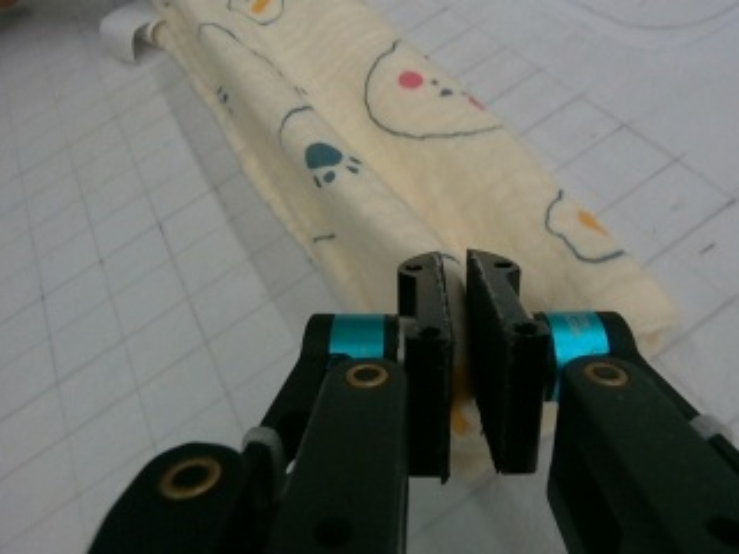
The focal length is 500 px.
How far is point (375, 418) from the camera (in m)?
0.060
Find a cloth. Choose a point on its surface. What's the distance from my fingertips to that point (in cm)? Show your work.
Where the fingertips would meet: at (440, 305), depth ~ 11.2 cm
Cloth: at (446, 199), depth ~ 14.1 cm
Forward = object depth - fingertip depth = 14.1 - 11.2 = 2.9 cm
Right of the fingertips ~ 0.4 cm
Down from the fingertips ~ -2.8 cm
Total distance = sqrt(forward**2 + right**2 + down**2) = sqrt(2.9**2 + 0.4**2 + (-2.8)**2) = 4.1 cm
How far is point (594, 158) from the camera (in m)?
0.150
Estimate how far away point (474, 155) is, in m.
0.140
